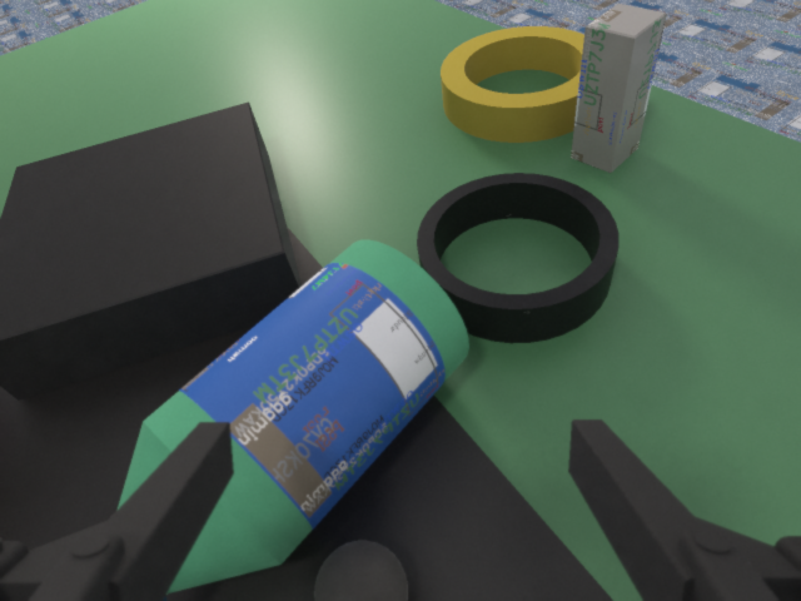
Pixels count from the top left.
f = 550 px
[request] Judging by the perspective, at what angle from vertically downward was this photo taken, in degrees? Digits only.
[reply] 42
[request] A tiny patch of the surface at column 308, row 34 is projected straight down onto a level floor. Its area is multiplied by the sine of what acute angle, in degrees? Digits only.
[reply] 90
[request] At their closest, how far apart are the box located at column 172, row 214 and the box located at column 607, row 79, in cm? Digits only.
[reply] 17
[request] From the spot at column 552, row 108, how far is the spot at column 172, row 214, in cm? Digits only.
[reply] 22
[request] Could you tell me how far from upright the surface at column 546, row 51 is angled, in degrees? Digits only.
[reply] 0
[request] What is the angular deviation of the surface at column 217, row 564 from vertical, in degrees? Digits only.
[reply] 11
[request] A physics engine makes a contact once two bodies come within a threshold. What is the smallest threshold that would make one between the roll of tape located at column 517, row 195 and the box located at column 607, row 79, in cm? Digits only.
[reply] 5
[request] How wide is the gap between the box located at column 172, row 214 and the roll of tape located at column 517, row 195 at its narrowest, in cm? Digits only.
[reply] 6
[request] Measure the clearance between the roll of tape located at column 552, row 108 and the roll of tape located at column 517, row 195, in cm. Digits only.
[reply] 6
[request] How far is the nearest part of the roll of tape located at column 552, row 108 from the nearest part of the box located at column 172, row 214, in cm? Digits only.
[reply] 12
